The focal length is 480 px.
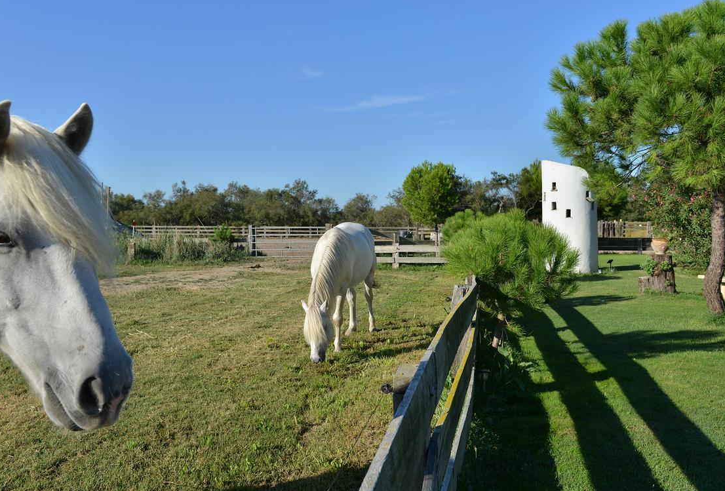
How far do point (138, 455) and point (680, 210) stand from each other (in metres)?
16.2

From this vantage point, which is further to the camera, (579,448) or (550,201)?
(550,201)

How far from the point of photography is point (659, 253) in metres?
11.6

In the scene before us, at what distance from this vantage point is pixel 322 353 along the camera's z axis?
5.49 metres

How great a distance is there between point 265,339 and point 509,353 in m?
3.35

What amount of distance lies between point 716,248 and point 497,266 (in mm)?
4964

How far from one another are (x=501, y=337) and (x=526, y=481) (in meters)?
3.17

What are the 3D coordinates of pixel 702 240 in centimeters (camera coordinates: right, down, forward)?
(1032, -16, 1435)

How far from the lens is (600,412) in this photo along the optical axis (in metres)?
4.40

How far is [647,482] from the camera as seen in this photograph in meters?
3.23

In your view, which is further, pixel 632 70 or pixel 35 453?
pixel 632 70

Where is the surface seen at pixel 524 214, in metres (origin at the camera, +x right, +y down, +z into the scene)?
(2.44, -0.47, 7.16)

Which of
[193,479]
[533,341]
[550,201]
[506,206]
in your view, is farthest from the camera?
[506,206]

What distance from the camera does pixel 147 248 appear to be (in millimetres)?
18428

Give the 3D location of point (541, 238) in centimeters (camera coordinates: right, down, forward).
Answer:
(218, -8, 578)

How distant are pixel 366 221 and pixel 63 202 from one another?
54.5 m

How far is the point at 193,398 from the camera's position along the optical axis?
466cm

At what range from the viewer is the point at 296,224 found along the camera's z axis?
171 ft

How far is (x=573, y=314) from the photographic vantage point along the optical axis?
30.6 feet

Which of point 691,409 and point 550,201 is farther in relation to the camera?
point 550,201

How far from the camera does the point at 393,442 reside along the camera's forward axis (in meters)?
1.19

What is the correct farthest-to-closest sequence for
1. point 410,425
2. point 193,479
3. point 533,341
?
point 533,341, point 193,479, point 410,425

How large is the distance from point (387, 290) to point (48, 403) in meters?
11.0
